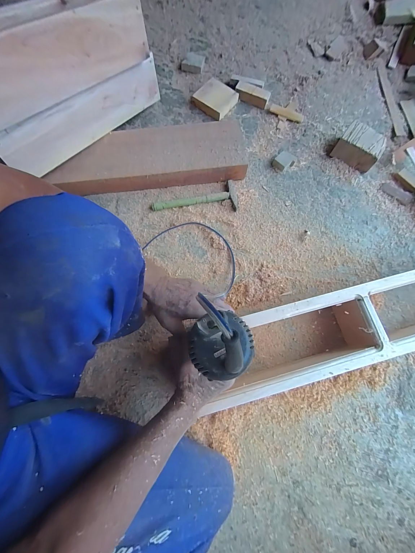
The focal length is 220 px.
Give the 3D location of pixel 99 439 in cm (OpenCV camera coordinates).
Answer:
(-16.2, 24.3, 32.7)

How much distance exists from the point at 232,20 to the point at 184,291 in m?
1.092

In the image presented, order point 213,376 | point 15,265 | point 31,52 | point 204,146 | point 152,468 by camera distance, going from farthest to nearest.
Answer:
point 204,146
point 31,52
point 152,468
point 213,376
point 15,265

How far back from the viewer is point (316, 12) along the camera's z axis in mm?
816

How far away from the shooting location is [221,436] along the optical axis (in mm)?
473

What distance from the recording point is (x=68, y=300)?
16.8cm

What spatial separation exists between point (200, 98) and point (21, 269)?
2.571 feet

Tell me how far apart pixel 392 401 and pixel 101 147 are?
0.941 m

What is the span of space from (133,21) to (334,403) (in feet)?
3.193

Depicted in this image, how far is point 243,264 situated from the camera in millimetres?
582

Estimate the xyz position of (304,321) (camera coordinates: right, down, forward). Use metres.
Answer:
(0.242, 0.113, 0.550)

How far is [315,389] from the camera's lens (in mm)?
500

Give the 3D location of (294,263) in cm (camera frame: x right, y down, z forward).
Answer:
(23.3, -3.5, 58.7)

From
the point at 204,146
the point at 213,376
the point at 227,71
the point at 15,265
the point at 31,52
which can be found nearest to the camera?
the point at 15,265

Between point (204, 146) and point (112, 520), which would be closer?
point (112, 520)

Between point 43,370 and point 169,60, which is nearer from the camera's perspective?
point 43,370

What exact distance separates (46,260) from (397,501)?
756 millimetres

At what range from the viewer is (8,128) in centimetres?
43.1

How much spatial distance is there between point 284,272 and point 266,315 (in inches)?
7.36

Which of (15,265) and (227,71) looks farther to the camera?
(227,71)

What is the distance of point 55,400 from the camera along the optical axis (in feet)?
1.063

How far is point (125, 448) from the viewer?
0.996 feet

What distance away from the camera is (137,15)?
491 millimetres
